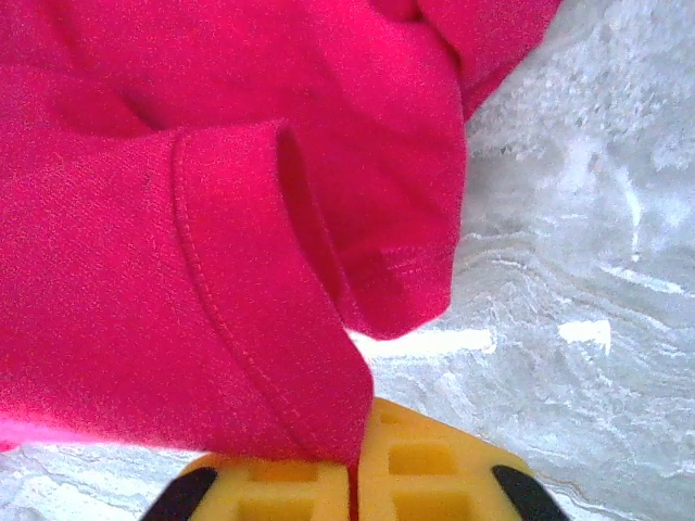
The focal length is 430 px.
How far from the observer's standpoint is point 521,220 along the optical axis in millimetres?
139

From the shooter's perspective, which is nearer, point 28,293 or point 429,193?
point 28,293

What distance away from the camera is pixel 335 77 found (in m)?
0.130

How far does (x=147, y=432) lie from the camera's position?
6.2 centimetres

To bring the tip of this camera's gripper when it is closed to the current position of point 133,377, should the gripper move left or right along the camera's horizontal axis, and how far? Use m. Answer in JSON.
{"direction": "left", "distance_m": 0.032}

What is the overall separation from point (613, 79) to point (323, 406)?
123 millimetres

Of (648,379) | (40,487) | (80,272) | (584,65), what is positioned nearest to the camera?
(80,272)

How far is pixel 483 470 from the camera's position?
63mm

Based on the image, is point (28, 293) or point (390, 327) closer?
point (28, 293)

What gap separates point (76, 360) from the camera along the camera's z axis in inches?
2.35

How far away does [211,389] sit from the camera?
0.060 m

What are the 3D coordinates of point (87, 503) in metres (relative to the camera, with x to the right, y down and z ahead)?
(-0.153, 0.142, 0.245)

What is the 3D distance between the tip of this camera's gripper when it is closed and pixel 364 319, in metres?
0.041

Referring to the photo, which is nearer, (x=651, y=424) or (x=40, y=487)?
(x=651, y=424)

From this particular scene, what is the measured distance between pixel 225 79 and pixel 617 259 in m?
0.142

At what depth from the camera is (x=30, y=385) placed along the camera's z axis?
0.197 feet

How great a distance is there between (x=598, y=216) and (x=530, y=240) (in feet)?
0.070

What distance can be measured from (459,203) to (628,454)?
115 millimetres

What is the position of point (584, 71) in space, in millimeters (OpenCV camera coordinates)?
(69, -55, 122)

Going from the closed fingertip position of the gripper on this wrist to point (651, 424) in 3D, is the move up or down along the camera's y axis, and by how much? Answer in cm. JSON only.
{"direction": "down", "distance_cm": 2.3}

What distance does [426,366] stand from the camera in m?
0.164

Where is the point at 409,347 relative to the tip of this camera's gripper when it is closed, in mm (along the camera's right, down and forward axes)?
(22, -2, 70)

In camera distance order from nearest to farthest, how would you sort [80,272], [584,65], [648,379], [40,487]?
[80,272], [584,65], [648,379], [40,487]

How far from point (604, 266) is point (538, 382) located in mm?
48

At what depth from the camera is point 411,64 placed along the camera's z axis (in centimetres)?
11.5

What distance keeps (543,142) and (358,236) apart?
6.4 cm

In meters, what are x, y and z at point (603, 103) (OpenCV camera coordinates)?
(0.075, -0.046, 0.124)
